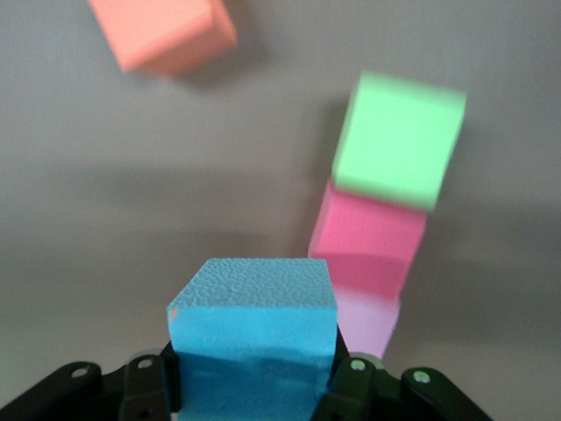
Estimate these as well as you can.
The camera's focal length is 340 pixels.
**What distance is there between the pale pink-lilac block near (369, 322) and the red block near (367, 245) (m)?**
0.04

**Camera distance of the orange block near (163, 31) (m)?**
0.19

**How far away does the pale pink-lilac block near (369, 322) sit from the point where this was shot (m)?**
0.18

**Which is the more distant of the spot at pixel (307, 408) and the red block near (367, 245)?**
red block near (367, 245)

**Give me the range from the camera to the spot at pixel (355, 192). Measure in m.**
0.17

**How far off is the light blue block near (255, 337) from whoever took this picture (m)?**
0.12

